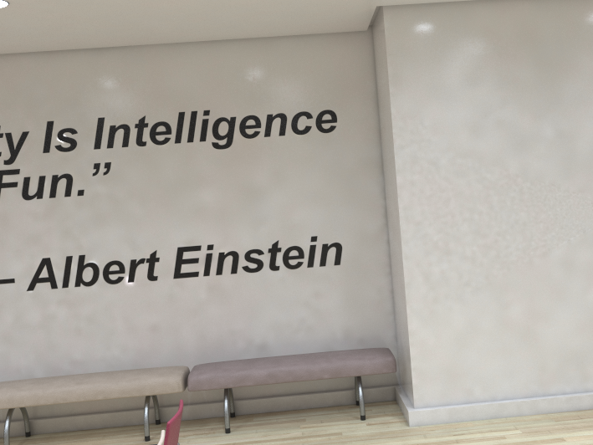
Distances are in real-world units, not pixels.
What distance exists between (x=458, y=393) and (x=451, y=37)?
300 cm

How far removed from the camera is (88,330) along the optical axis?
23.1 feet

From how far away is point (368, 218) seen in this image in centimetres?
703

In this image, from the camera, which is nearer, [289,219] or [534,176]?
[534,176]

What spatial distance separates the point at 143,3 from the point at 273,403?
3.73 metres

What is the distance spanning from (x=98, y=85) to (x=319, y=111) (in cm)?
207

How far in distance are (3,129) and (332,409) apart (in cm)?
399

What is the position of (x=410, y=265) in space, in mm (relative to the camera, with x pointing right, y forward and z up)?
(955, 6186, -361)

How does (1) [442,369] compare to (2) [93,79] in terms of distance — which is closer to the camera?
(1) [442,369]

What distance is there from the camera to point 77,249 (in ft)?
23.1

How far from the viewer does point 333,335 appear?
7.05m

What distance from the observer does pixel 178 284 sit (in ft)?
23.1

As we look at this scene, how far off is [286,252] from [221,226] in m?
0.66

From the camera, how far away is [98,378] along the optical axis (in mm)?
6590

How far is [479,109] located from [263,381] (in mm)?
2965

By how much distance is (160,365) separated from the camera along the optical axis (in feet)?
23.2

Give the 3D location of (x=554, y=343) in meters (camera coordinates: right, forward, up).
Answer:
(2.19, 6.20, -1.03)

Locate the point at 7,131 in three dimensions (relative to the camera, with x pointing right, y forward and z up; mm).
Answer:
(-2661, 7012, 841)

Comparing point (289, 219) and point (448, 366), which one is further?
point (289, 219)

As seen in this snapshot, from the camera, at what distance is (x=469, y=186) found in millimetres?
6170

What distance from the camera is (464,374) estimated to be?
244 inches
